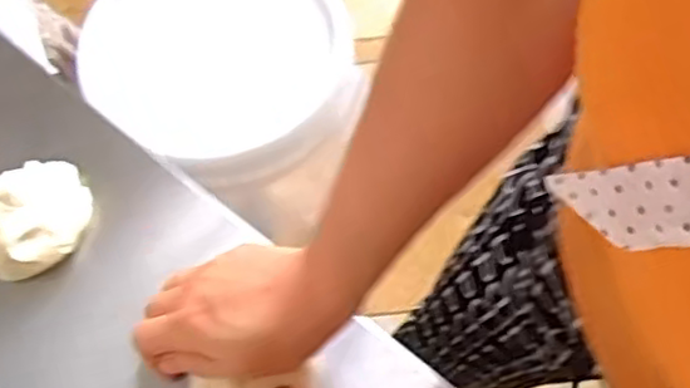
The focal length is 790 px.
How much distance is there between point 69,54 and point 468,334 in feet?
2.237

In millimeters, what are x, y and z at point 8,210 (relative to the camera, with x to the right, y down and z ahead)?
(-217, 11, 510)

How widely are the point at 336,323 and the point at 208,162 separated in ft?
1.786

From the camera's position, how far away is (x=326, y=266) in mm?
414

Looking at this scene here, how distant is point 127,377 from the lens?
2.381 feet

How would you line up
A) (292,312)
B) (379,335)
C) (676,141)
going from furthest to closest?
(379,335)
(292,312)
(676,141)

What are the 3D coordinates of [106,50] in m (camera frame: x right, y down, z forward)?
(-0.303, -0.181, 1.008)

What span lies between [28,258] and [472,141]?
12.10 inches

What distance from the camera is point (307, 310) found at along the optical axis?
1.397ft

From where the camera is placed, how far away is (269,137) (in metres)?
0.945

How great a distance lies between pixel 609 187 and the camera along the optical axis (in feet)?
0.781

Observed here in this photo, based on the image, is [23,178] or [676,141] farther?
[23,178]

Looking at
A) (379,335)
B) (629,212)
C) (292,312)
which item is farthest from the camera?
(379,335)

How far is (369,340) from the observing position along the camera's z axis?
0.502 metres

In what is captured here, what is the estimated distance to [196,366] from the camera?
1.519 ft

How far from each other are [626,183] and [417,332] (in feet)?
1.944

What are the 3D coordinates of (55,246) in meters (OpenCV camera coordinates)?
(-0.190, 0.035, 0.520)

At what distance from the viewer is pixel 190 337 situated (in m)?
0.450

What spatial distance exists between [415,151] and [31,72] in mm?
426

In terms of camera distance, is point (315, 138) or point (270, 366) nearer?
point (270, 366)

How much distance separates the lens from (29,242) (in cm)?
51.2

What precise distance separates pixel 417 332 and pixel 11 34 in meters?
0.623
